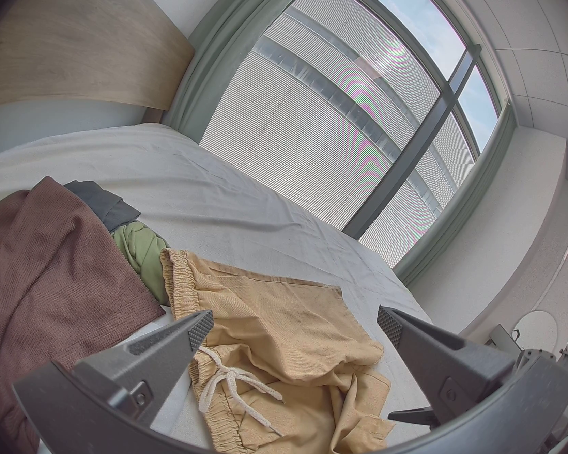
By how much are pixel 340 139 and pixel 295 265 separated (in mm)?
945

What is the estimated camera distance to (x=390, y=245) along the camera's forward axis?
1.435 meters

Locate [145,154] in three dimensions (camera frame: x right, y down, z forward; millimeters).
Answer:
(-446, -230, 453)

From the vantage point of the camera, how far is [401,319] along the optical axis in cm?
6.7

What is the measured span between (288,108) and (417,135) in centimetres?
102.6

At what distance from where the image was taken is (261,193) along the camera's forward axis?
2.785ft

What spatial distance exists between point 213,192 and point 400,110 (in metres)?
1.371

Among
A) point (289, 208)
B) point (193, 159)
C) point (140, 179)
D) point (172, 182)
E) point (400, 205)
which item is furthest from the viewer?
point (400, 205)

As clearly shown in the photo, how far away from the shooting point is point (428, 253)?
1.393 m

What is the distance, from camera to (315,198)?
48.92 inches

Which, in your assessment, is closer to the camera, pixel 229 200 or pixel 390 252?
pixel 229 200

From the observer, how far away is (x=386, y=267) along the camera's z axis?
48.95 inches

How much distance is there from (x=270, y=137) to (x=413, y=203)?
1245 mm

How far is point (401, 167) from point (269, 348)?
1.441 m

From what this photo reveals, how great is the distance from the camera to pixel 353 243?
3.915 ft

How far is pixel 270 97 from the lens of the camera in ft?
2.879

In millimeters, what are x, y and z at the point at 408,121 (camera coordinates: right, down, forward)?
(934, -798, 1022)

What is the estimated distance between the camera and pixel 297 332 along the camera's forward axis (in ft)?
0.918

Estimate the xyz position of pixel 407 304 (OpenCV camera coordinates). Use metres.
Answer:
(0.679, 0.436, 0.798)

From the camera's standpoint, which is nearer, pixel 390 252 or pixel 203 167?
pixel 203 167

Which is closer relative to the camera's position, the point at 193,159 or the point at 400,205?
the point at 193,159

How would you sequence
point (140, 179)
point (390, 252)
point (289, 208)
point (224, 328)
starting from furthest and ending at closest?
point (390, 252) > point (289, 208) > point (140, 179) > point (224, 328)

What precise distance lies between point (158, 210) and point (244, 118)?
2.781 ft
